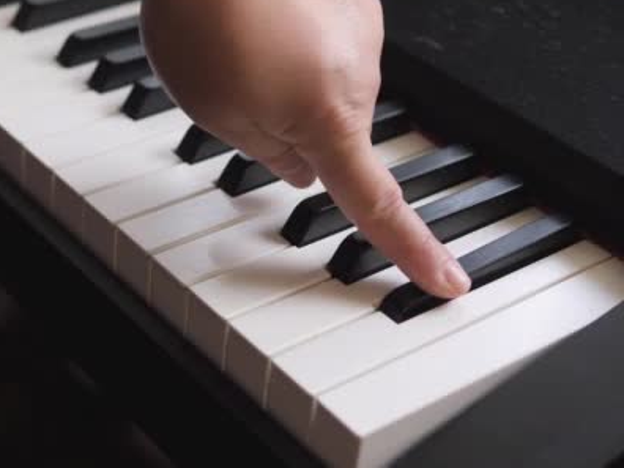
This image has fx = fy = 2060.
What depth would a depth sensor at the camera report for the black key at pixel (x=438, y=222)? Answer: 771 mm.
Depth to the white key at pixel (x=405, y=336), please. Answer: 720 mm.
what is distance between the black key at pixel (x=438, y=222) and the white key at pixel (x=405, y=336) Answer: 67 mm.
